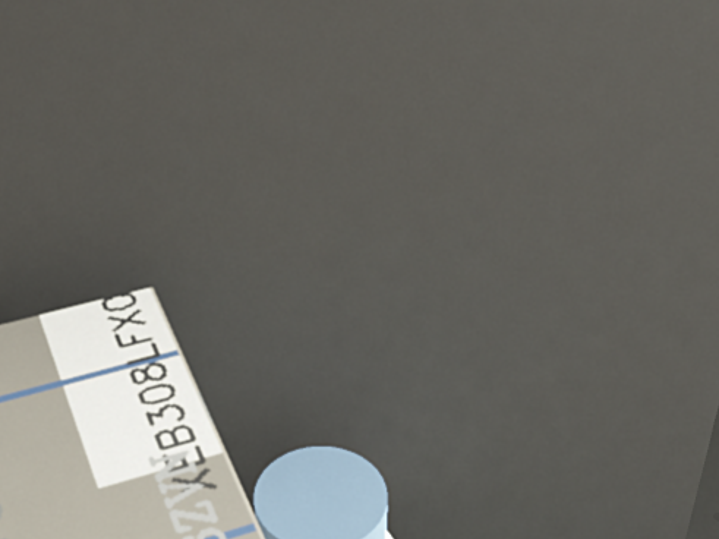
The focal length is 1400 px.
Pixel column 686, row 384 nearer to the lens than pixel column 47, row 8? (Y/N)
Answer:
N
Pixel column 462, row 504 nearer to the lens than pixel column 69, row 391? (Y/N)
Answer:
N
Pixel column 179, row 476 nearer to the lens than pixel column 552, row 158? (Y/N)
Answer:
Y
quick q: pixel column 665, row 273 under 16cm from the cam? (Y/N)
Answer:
N
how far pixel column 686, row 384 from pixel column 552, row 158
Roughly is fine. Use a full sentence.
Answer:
The real-world distance between pixel column 686, row 384 and pixel column 552, row 158 is approximately 9cm.
